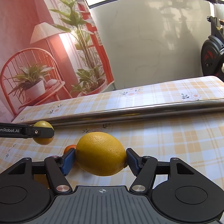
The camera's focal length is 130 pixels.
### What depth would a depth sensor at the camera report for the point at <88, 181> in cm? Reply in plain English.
Around 18.8 centimeters.

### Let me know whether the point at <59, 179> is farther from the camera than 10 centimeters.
no

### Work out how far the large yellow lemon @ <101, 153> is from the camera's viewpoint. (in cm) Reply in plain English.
11.5 centimeters from the camera.

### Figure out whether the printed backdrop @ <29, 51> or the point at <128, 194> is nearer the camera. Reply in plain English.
The point at <128, 194> is in front.

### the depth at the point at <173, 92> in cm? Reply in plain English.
It's 32.3 centimeters away.

